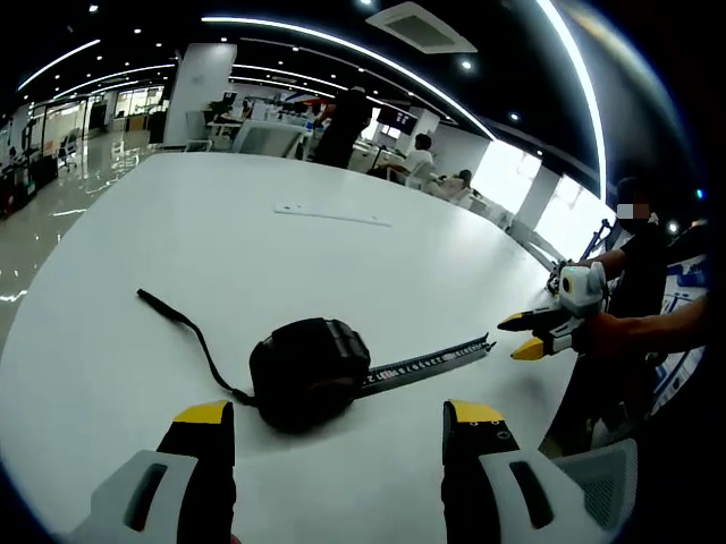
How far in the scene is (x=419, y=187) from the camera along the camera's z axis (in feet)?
9.98

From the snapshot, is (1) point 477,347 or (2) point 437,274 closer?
(1) point 477,347

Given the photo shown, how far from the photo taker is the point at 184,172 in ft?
1.67

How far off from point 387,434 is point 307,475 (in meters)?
0.08

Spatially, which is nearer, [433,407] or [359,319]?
[433,407]

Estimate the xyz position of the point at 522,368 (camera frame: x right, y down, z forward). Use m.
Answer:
(0.308, 0.142, 0.319)

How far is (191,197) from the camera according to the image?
0.41 metres

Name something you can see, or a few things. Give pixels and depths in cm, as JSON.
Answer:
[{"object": "blade", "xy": [427, 365], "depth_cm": 25.7}, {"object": "black strap", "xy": [171, 314], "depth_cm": 20.0}, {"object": "black tape case", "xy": [309, 370], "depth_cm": 13.7}]

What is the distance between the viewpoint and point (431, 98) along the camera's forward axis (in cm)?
428.5

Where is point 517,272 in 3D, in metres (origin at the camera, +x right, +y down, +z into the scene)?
(0.676, -0.061, 0.769)

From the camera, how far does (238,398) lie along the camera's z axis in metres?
0.17

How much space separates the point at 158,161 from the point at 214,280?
2.311 feet

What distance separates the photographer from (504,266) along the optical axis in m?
0.74

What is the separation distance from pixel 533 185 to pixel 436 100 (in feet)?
10.32

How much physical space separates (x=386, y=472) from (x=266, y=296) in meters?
0.23

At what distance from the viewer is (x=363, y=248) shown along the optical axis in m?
0.45

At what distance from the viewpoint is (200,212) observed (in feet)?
1.22

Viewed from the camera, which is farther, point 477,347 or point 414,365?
point 477,347
